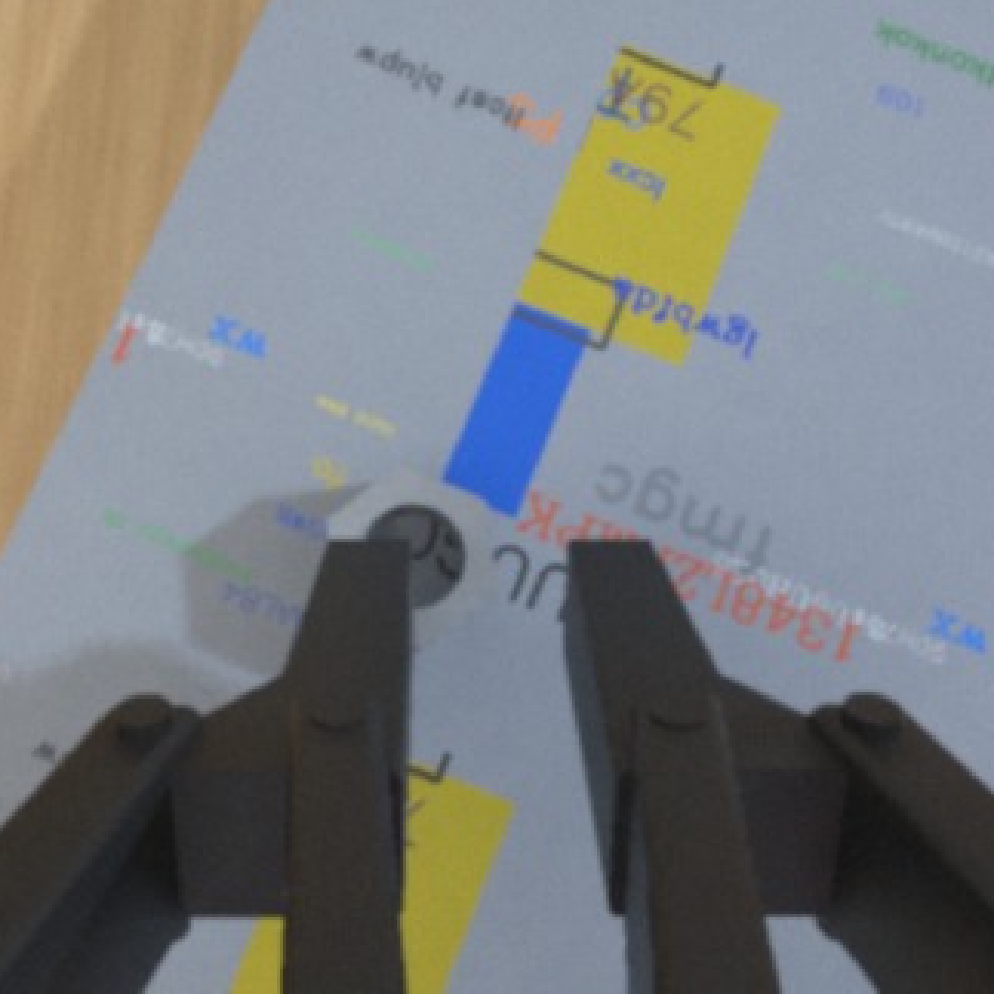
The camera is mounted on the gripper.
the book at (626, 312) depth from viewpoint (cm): 17.1
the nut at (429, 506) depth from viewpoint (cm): 15.4
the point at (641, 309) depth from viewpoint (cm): 17.1
